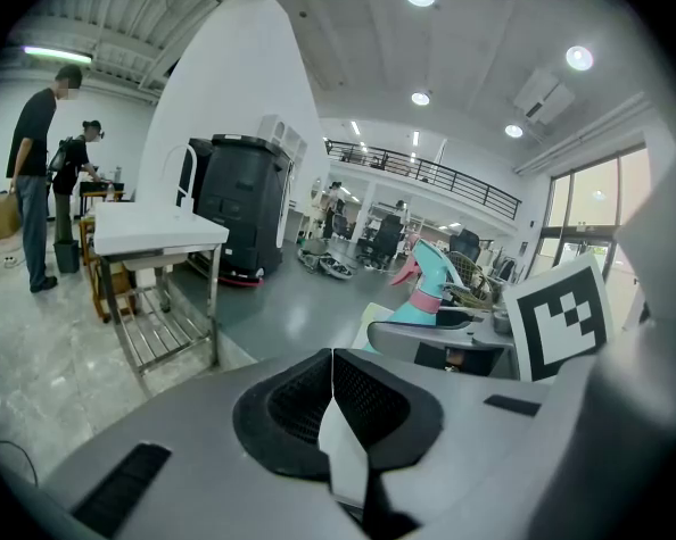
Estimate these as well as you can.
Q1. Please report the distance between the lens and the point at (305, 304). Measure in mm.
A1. The depth is 1243mm.

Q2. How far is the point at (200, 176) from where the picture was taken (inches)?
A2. The point at (200, 176) sits about 39.8in away.

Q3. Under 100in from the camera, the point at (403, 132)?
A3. Nope

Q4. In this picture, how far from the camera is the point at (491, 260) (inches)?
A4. Around 177.3in.

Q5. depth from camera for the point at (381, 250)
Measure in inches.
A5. Around 124.4in.

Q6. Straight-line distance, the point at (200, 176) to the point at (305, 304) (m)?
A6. Best guess: 1.302m.

